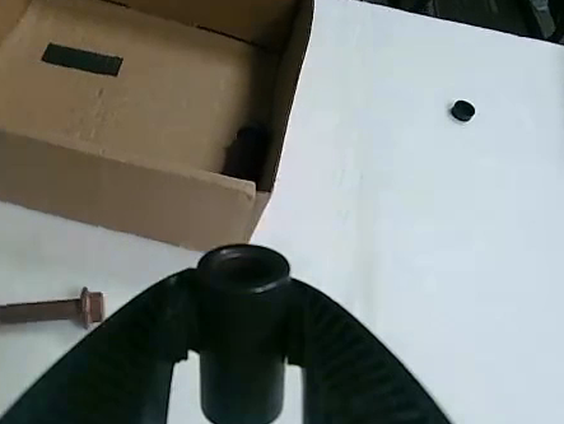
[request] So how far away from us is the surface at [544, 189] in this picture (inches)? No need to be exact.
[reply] Approx. 16 in
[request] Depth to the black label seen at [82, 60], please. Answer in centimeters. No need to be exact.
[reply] Approx. 38 cm
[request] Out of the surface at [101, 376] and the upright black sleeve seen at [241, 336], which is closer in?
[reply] The surface at [101, 376]
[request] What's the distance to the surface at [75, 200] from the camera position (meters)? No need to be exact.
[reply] Approx. 0.29 m
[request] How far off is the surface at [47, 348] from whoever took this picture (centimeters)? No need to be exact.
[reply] Approx. 27 cm
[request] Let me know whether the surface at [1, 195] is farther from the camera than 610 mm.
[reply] No
